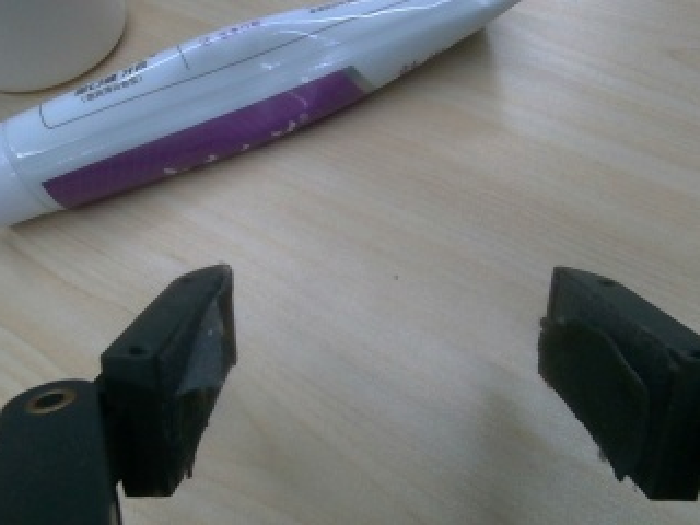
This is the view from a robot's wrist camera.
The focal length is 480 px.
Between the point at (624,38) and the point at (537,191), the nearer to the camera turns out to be the point at (537,191).
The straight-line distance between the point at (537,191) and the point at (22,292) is sixteen centimetres.
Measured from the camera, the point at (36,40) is sixteen centimetres away.
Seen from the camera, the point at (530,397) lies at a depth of twelve centimetres.
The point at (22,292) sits fourteen centimetres from the camera.
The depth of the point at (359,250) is fourteen centimetres.
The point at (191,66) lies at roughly fourteen centimetres from the camera.
